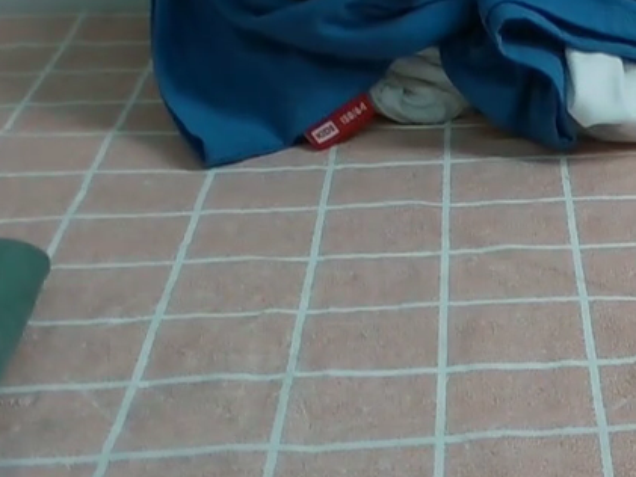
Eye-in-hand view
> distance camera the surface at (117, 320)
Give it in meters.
Around 0.48 meters.
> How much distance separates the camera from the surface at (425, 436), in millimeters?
It's 405 millimeters away.
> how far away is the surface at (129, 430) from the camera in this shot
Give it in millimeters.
It's about 423 millimeters away.
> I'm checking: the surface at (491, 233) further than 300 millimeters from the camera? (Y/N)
Y
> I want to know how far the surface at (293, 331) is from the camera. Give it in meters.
About 0.47 meters from the camera.
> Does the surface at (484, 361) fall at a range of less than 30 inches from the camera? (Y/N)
Y
